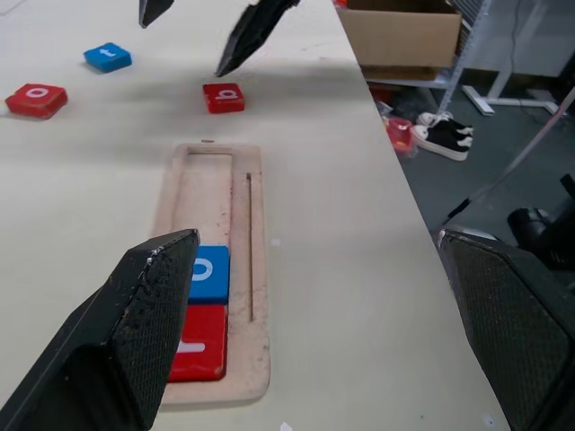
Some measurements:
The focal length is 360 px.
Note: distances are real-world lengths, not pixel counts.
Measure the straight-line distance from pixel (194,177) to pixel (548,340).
20.5 centimeters

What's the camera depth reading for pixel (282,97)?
32.2 centimeters

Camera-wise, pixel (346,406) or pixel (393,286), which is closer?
Pixel (346,406)

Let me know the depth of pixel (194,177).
23.1 centimeters

